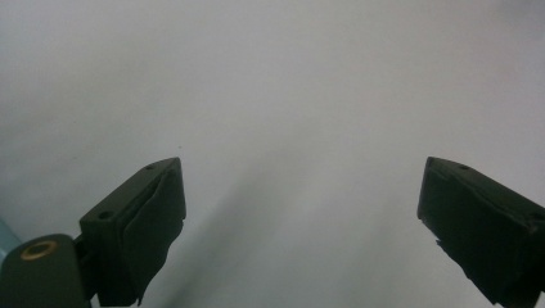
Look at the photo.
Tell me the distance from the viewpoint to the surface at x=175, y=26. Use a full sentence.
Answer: Relative to the camera, the surface at x=175, y=26 sits at a depth of 7.1 inches.
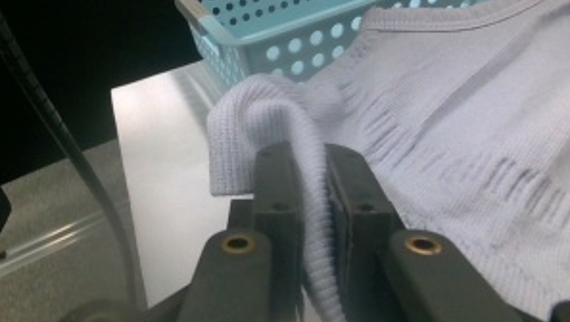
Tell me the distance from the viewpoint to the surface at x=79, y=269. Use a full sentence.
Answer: Relative to the camera, the surface at x=79, y=269 sits at a depth of 45.8 inches.
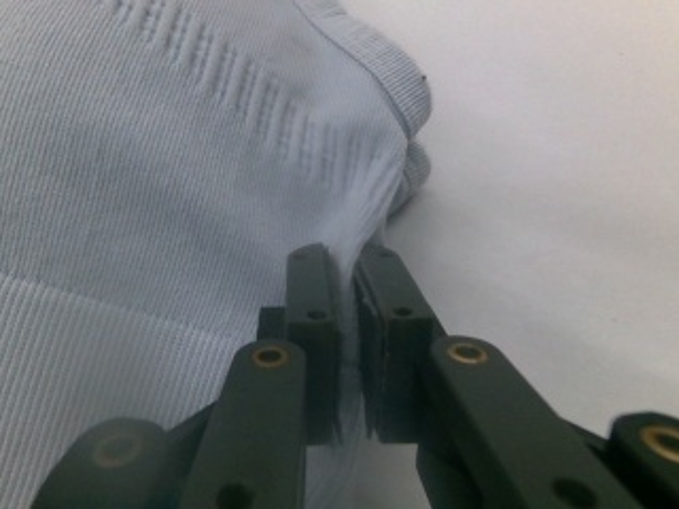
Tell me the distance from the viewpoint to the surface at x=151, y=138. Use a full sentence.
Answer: Relative to the camera, the surface at x=151, y=138 sits at a depth of 4.1 inches.
